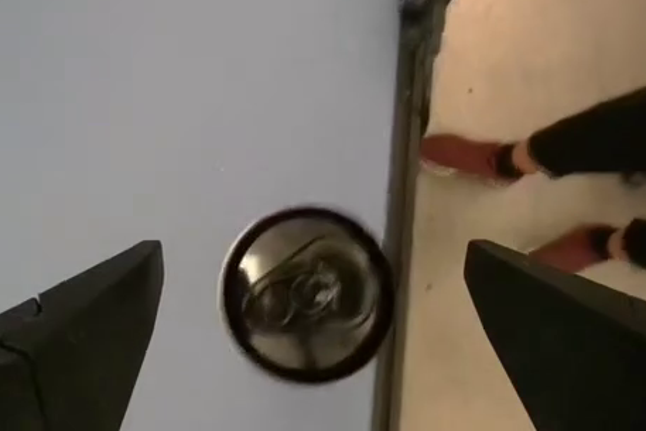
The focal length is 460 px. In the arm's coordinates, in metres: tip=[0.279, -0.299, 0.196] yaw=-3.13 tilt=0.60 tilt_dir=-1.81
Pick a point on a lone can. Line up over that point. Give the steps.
Lone can: pixel (308, 293)
Spot straight below the gripper: (284, 267)
Offset right in the picture ≈ 0.008 m
Offset up in the picture ≈ -0.008 m
Picture right, in the arm's axes = (cos(yaw), sin(yaw)) = (cos(-3.13), sin(-3.13)) = (-1.000, -0.012)
Picture up, in the arm's axes = (-sin(yaw), cos(yaw)) = (0.012, -1.000)
Move = offset right × picture right + offset up × picture up = 0.008 × (-1.000, -0.012) + (-0.008) × (0.012, -1.000) = (-0.008, 0.008) m
New position = tip + move = (0.279, -0.299) + (-0.008, 0.008) = (0.271, -0.291) m
Distance to move = √((-0.008)² + 0.008²) = 0.011 m
Lined up before moving (within 0.02 m)? 0.011 < 0.02, so yes
